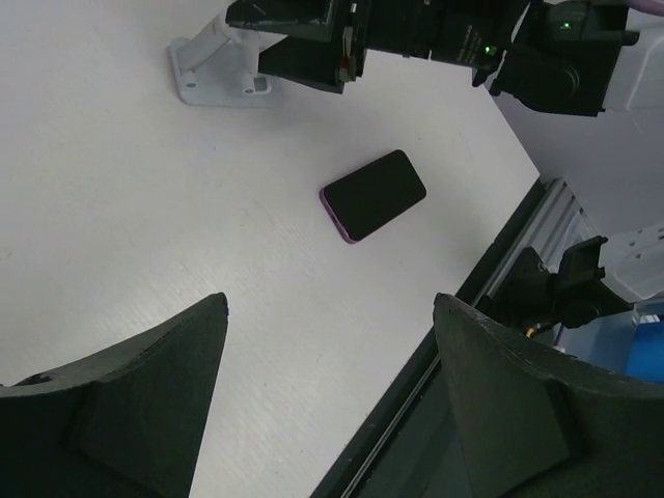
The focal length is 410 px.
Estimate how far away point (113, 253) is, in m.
0.318
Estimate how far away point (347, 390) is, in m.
0.401
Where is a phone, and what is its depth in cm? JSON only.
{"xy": [377, 192], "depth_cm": 47.7}
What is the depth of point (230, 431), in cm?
33.4
